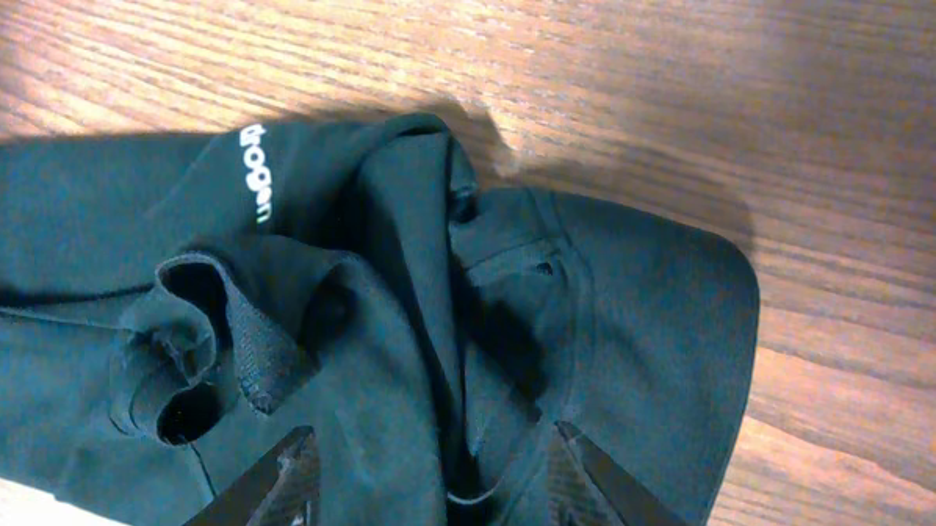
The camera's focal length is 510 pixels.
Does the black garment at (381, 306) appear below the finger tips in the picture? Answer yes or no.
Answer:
no
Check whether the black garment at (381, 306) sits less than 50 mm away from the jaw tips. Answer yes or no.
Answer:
no
